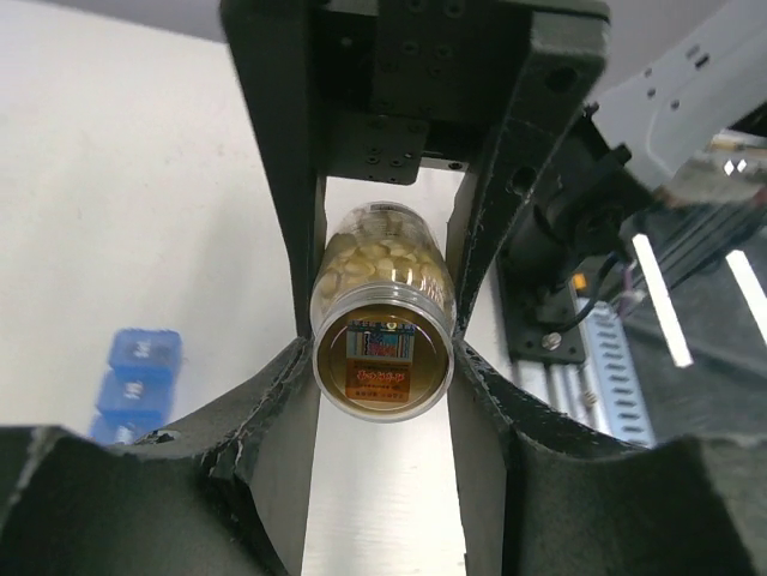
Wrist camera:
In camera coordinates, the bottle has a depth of 5.1 inches.
